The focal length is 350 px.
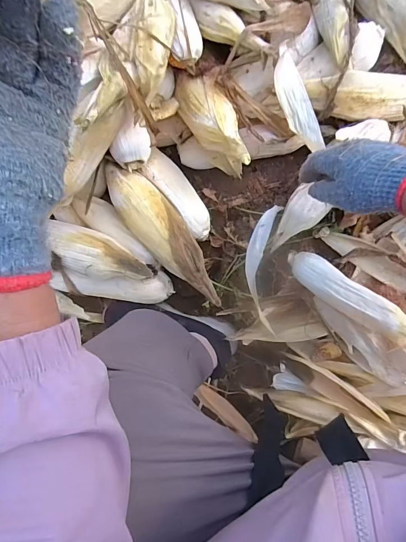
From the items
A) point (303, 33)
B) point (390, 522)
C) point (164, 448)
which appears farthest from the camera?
point (303, 33)

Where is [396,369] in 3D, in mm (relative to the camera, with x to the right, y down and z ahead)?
(329, 167, 603)

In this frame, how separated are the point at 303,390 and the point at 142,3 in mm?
656

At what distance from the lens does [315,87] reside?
0.553m

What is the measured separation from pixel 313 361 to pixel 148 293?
0.321m

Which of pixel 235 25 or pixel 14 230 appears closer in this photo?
pixel 14 230

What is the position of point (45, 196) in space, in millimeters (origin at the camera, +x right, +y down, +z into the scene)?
(-73, -34, 164)

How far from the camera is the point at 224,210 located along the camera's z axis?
0.637m

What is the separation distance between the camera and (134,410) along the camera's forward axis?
0.956 feet

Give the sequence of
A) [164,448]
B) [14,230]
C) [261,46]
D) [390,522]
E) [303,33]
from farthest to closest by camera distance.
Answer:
[303,33] → [261,46] → [164,448] → [390,522] → [14,230]

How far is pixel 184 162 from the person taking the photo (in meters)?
0.638

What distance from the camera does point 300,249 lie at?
0.628 metres

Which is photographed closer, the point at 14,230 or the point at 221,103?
the point at 14,230

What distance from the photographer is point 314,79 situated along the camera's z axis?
0.551 metres

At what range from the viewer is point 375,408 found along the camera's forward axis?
611 mm

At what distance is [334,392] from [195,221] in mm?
391

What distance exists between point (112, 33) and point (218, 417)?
67.7 cm

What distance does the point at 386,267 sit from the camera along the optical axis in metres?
0.584

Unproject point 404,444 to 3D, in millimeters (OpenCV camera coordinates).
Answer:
(335, 289, 590)

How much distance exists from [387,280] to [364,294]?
0.065 metres

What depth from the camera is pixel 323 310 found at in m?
0.612

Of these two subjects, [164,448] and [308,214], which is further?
[308,214]

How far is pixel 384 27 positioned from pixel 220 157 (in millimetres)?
323
